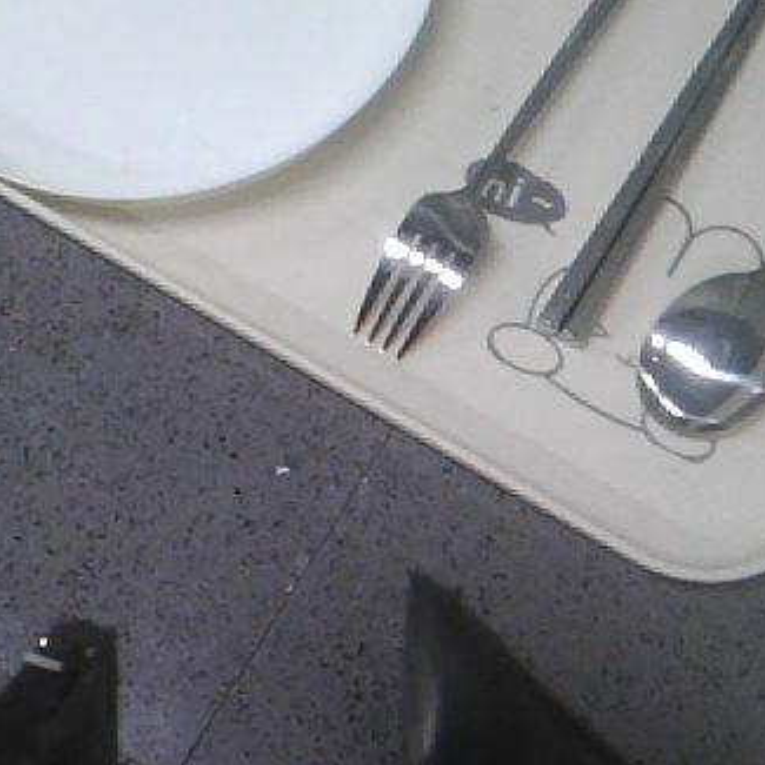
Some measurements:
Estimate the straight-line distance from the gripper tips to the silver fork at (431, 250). Approximately 234 millimeters.
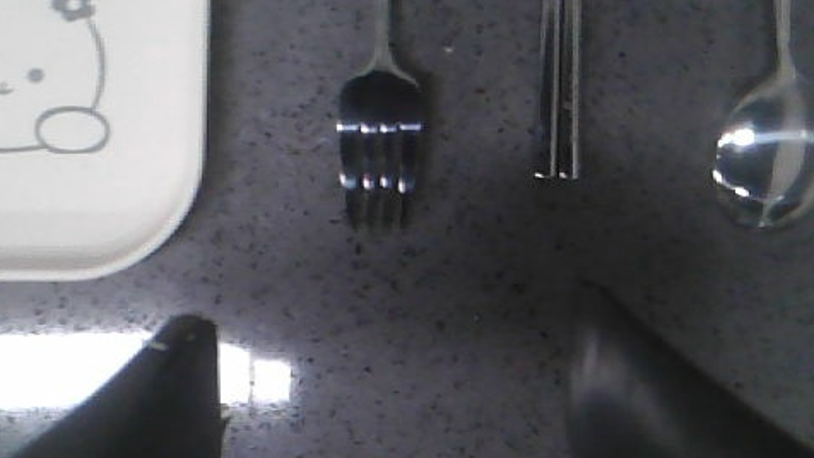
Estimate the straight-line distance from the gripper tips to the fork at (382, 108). Approximately 138 millimeters.
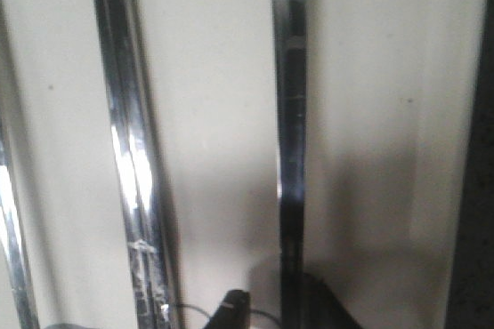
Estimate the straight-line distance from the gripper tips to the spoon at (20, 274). Approximately 88 millimeters.
